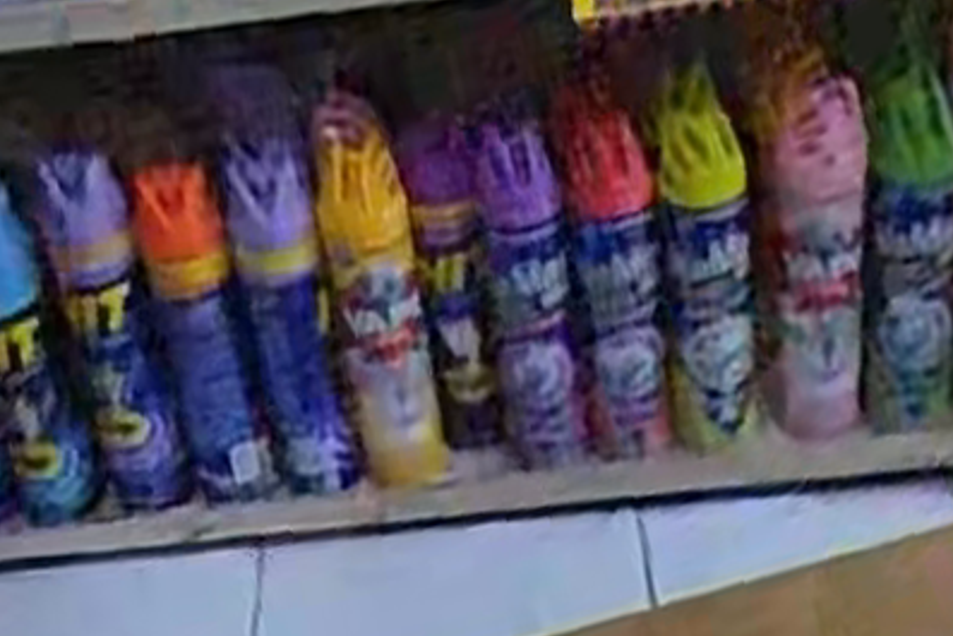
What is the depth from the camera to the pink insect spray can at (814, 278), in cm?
145.5
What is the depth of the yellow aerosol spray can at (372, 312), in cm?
147.4
